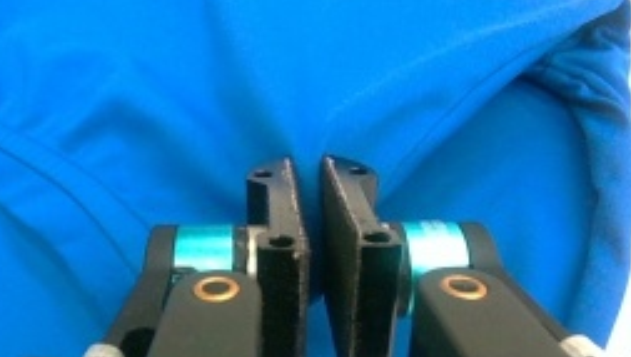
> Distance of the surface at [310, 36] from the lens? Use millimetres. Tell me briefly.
Roughly 172 mm from the viewpoint.
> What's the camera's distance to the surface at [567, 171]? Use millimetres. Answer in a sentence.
I'd say 166 mm.
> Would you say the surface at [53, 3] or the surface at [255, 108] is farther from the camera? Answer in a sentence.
My answer is the surface at [53, 3].
